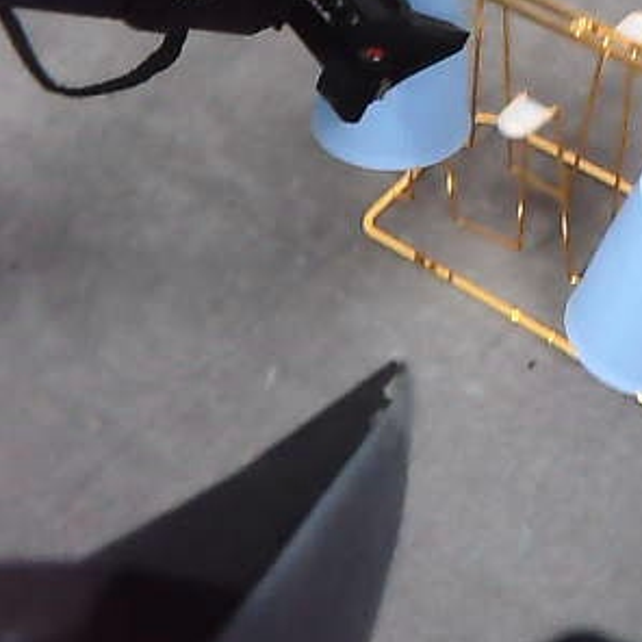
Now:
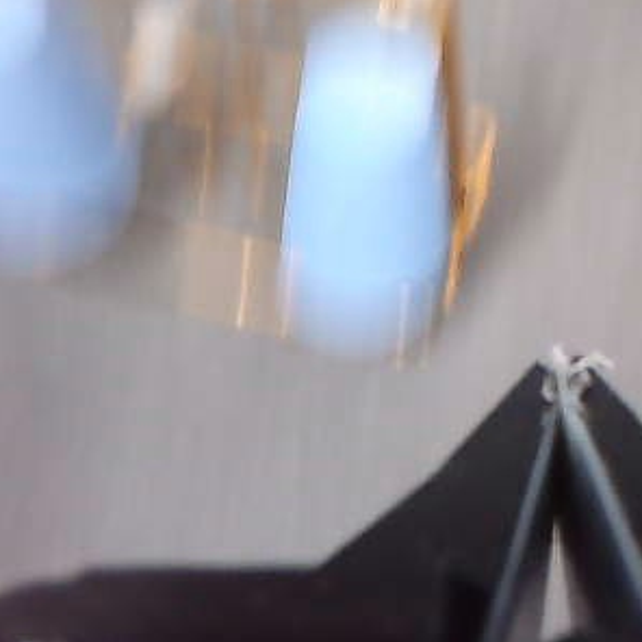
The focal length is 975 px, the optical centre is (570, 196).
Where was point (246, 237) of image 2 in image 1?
[529, 286]
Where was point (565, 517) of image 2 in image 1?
on the gripper
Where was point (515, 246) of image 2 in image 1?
out of view
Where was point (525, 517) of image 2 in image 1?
on the gripper
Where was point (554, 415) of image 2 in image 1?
on the gripper
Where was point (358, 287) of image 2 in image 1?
[631, 368]
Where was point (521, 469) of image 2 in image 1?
on the gripper
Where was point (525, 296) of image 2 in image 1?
out of view
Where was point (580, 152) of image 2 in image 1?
out of view
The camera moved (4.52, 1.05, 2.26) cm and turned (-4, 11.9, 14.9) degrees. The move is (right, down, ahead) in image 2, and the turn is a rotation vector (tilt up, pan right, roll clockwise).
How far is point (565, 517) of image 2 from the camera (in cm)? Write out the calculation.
Same point in image 1: it moves with the camera, so can't triangulate
Depth by eye ≈ 11.6 cm
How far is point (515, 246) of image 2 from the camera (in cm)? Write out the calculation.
Same point in image 1: out of view, so can't triangulate
Depth by eye ≈ 54.3 cm
